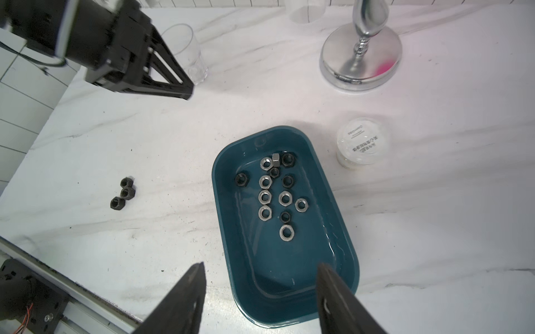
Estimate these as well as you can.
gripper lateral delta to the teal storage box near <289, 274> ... Right 41 mm
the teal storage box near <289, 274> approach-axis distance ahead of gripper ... 128 mm
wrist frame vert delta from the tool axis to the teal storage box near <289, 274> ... Down 181 mm
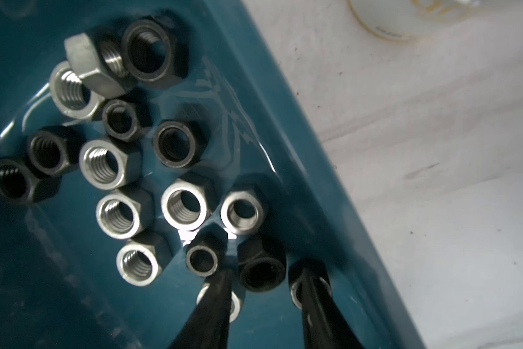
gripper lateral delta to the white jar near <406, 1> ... Right 40 mm
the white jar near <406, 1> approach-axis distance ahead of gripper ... 13 mm
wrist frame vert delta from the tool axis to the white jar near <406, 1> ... Up 100 mm
